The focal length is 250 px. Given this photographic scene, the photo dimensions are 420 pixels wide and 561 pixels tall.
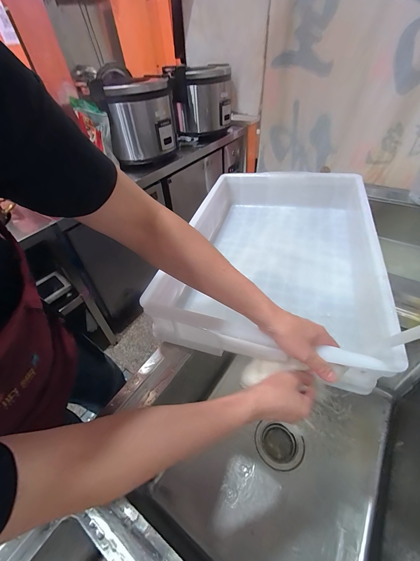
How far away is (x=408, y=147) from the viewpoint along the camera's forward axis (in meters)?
1.288

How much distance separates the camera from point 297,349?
33.6 cm

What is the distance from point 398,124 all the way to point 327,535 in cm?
164.0

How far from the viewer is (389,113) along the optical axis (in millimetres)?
1216

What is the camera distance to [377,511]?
49.1 centimetres

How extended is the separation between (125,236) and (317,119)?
151.2 cm

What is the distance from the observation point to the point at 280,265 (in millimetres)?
642

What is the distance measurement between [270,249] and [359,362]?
399mm

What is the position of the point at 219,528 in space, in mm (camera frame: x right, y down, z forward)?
(18, 479, 477)

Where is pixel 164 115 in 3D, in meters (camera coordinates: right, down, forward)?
(-0.218, -0.792, 1.184)

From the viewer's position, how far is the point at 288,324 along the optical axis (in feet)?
1.118

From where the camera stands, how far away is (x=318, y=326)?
0.360 metres

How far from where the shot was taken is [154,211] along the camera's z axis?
0.319 metres

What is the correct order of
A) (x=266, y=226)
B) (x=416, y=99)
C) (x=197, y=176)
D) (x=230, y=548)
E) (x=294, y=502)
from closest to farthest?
(x=230, y=548) → (x=294, y=502) → (x=266, y=226) → (x=416, y=99) → (x=197, y=176)

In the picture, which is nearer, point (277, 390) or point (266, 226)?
point (277, 390)

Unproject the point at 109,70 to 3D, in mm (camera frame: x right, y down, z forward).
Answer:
(-668, -1387, 1631)

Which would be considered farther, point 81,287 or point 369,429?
point 81,287

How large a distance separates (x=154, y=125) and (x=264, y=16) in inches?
32.62

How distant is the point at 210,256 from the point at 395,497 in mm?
611

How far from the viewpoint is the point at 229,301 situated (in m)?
0.358

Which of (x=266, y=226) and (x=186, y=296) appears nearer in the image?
(x=186, y=296)

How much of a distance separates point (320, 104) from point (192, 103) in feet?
2.365

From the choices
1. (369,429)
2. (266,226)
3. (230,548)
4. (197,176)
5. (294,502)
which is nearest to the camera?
(230,548)
